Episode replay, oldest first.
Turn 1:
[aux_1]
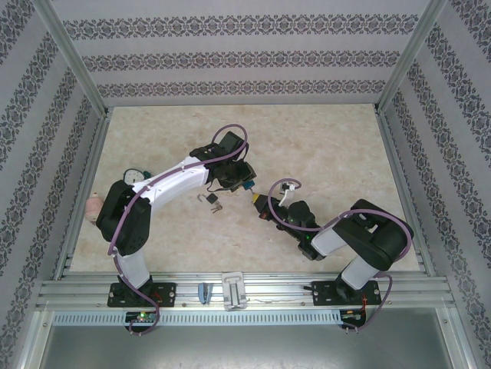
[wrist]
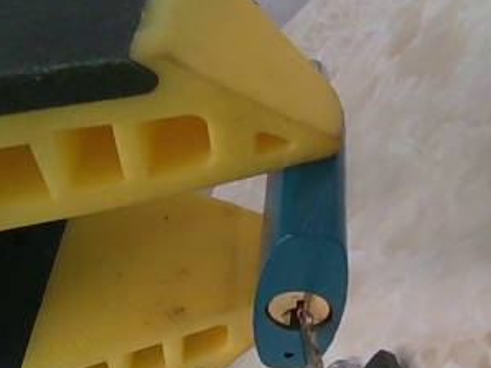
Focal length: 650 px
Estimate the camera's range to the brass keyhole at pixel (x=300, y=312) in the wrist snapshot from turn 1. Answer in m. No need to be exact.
0.11
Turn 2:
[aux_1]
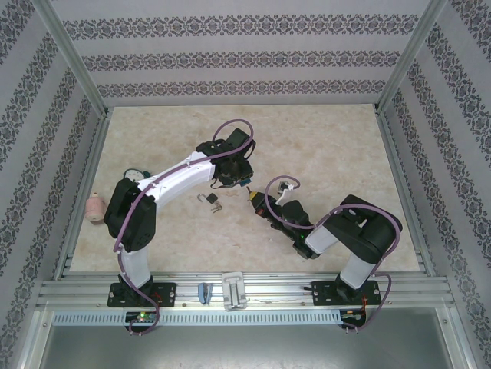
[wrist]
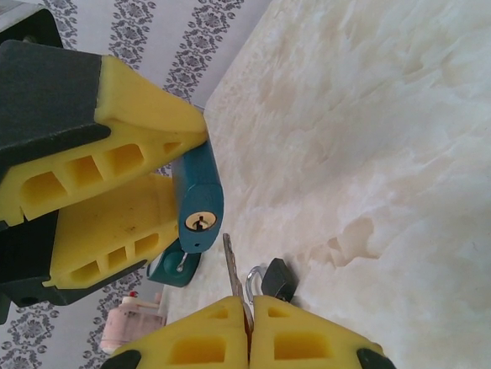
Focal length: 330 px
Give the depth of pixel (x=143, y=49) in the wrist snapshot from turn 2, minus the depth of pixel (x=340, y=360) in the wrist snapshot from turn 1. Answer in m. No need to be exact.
0.40
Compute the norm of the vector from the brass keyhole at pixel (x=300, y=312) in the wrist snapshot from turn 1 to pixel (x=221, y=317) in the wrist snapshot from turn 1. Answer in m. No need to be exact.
0.03
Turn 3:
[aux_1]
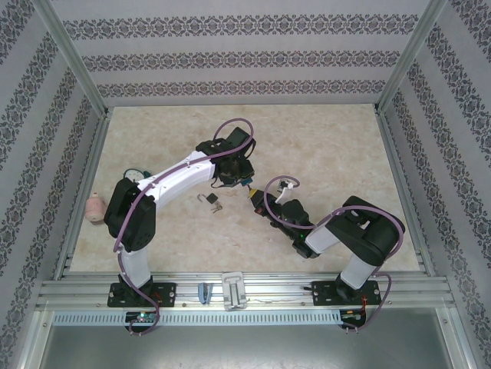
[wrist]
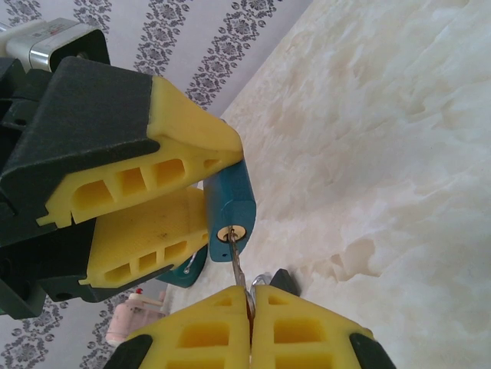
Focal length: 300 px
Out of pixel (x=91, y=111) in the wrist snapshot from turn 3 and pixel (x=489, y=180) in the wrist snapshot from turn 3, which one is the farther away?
pixel (x=489, y=180) in the wrist snapshot from turn 3
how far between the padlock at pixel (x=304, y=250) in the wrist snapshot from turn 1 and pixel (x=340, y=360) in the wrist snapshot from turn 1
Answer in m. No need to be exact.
0.21
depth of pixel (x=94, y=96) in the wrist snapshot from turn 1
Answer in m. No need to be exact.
0.09
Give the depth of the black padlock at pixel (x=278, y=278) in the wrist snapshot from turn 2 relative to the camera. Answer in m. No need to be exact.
0.24
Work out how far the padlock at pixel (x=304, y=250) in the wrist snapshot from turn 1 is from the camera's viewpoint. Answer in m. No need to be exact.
0.10
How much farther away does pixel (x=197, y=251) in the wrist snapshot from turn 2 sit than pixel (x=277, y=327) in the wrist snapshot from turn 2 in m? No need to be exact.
0.05
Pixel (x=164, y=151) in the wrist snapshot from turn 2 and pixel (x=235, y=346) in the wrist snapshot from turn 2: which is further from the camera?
pixel (x=164, y=151) in the wrist snapshot from turn 2
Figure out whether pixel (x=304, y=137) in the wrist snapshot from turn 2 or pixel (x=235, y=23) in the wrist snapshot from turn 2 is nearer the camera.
pixel (x=304, y=137) in the wrist snapshot from turn 2
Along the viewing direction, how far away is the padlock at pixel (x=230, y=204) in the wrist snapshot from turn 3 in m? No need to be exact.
0.10
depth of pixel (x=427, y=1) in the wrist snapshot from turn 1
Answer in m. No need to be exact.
0.42
